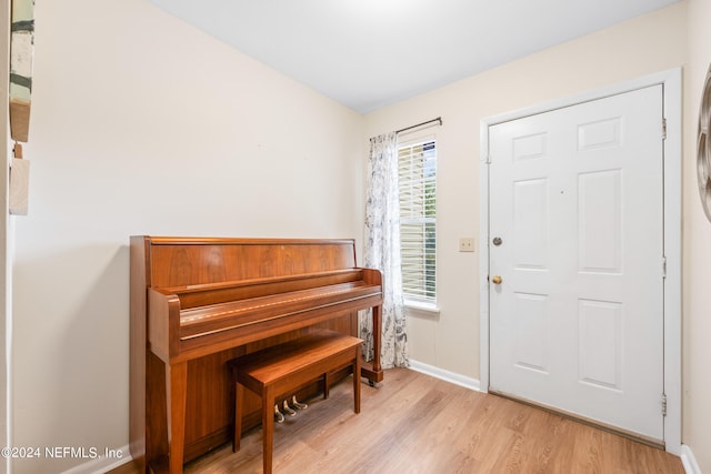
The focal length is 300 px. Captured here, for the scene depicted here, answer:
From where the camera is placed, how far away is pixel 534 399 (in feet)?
6.75

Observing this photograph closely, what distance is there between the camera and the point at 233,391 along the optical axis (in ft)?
5.59

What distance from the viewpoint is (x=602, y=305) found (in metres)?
1.82

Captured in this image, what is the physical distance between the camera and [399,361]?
8.64ft

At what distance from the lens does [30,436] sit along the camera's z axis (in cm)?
132

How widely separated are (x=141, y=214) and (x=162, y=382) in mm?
877

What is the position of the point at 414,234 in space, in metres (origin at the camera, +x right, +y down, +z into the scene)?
(0.54, -0.02, 2.71)

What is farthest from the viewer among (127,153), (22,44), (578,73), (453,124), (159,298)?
(453,124)

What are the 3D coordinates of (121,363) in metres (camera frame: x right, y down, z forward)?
(-1.21, 0.66, 1.55)

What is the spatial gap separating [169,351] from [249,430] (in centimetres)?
97

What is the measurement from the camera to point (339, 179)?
2.80 metres

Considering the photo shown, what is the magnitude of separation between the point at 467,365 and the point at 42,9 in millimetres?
3219

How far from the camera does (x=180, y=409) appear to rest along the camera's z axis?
4.04 feet

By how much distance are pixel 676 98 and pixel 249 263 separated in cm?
251

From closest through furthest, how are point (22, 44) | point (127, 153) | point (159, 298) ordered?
point (22, 44) → point (159, 298) → point (127, 153)

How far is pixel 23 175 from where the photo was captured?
2.02 feet

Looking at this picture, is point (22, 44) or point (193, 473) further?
point (193, 473)

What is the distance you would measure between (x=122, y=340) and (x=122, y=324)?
84mm

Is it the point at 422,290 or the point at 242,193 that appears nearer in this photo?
the point at 242,193

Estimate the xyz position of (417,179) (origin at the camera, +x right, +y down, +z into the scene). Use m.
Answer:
(0.55, -0.52, 2.68)

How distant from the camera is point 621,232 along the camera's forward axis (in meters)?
1.75

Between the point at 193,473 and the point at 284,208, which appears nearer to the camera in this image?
the point at 193,473

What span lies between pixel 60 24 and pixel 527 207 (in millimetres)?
2768
